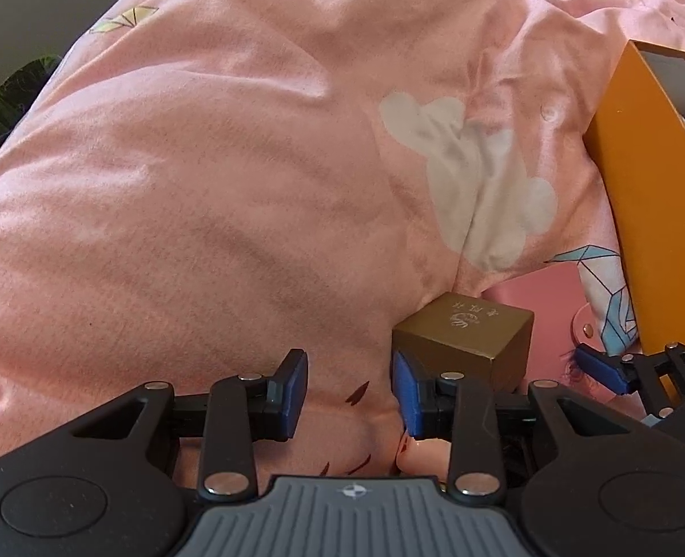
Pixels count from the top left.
| distance between the surface at (645, 301) and the surface at (123, 372) | 30.6 cm |
| the surface at (349, 319) depth value | 19.9 cm |
| camera range to the surface at (645, 301) | 24.4 cm |
